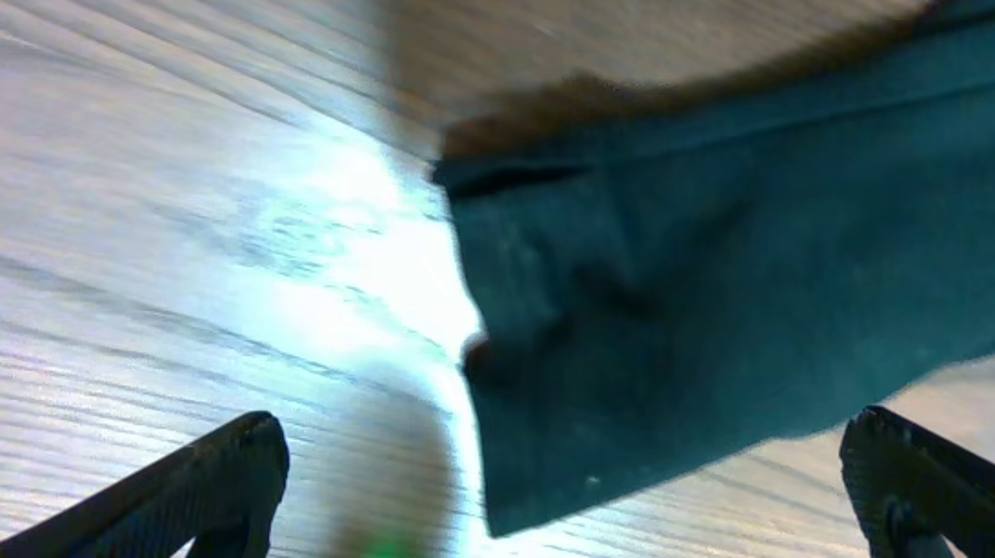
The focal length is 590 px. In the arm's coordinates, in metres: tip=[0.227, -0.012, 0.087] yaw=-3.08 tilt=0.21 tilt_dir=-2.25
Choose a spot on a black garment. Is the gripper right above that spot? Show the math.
Black garment: pixel (746, 257)
Where the gripper would land: (519, 247)
Offset right in the picture ≈ 0.070 m
Offset up in the picture ≈ -0.001 m
Picture right, in the arm's axes = (cos(yaw), sin(yaw)) = (cos(-3.08), sin(-3.08)) = (-0.998, -0.062)
Picture up, in the arm's axes = (-sin(yaw), cos(yaw)) = (0.062, -0.998)
Move = offset right × picture right + offset up × picture up = 0.070 × (-0.998, -0.062) + (-0.001) × (0.062, -0.998) = (-0.070, -0.003) m
New position = tip + move = (0.227, -0.012) + (-0.070, -0.003) = (0.157, -0.015) m
Distance to move = √((-0.070)² + (-0.003)²) = 0.070 m
Lined up (within 0.02 m)? 0.070 ≥ 0.02, so no
